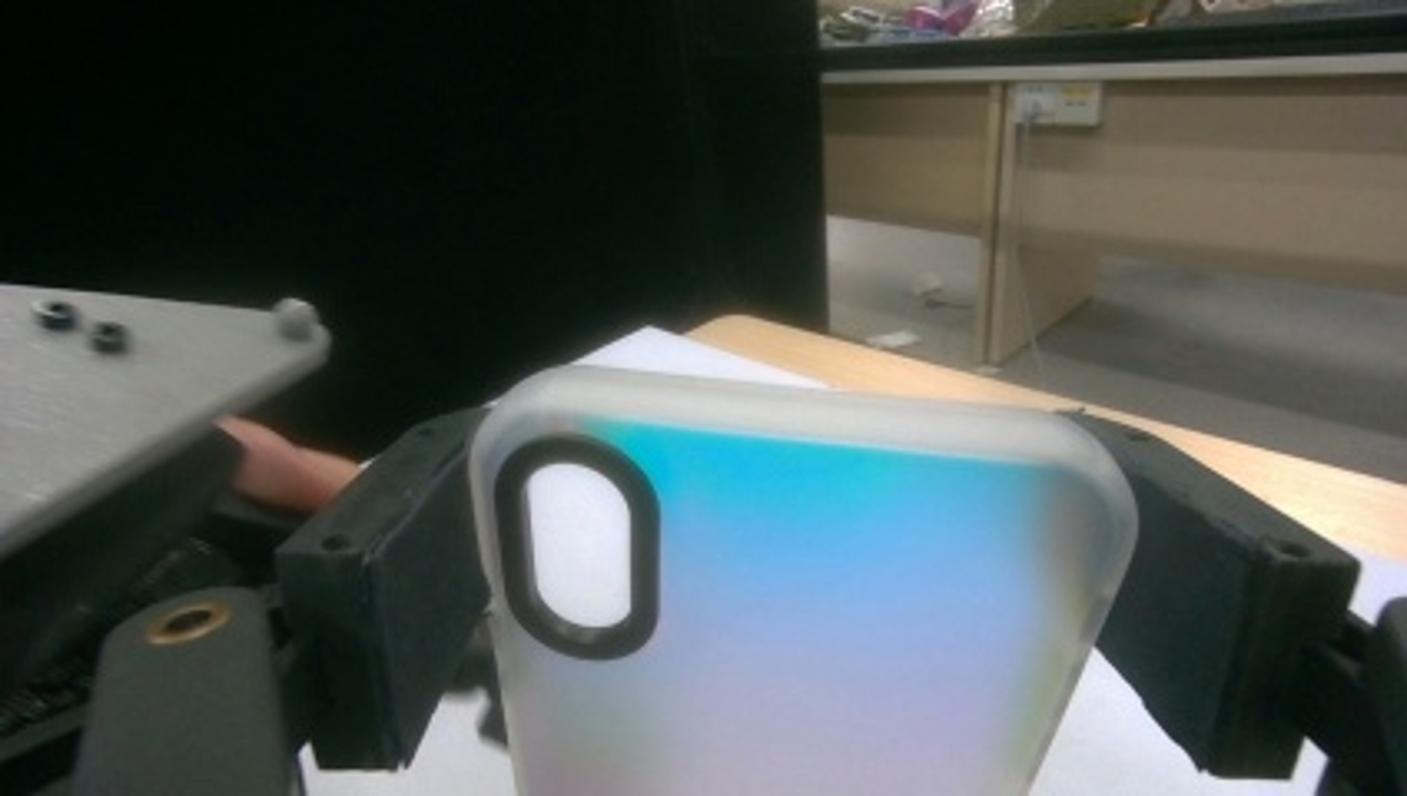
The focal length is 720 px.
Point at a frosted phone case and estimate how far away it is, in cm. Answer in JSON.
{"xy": [808, 572], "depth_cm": 7.9}
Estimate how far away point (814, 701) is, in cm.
8.7
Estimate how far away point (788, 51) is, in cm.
134.2
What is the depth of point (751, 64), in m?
1.39
